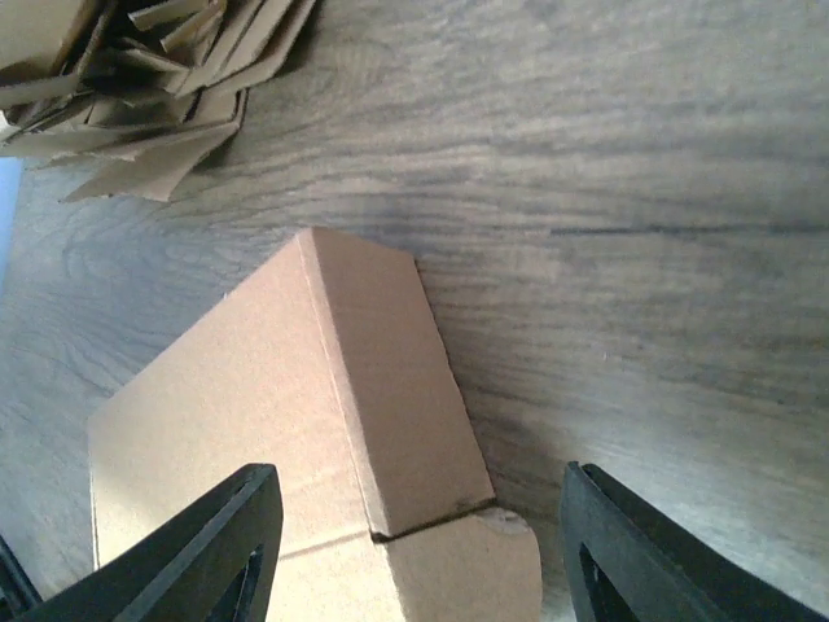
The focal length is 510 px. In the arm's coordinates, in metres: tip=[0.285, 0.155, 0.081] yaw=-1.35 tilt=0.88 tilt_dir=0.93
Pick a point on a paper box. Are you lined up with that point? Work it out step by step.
Paper box: pixel (315, 375)
Where the gripper would land if it went straight down: (565, 464)
Offset right in the image: about -0.050 m
Offset up in the image: about 0.025 m
Image right, in the arm's axes = (cos(yaw), sin(yaw)) = (cos(-1.35), sin(-1.35)) = (0.219, -0.976)
Image up, in the arm's axes = (-sin(yaw), cos(yaw)) = (0.976, 0.219)
Move = offset right * image right + offset up * image up = -0.050 * (0.219, -0.976) + 0.025 * (0.976, 0.219) = (0.013, 0.054) m
Target = tip + move = (0.285, 0.155) + (0.013, 0.054) = (0.298, 0.209) m
Length of the move = sqrt(0.013^2 + 0.054^2) = 0.056 m
Lined up (within 0.02 m)? 0.056 >= 0.02, so no
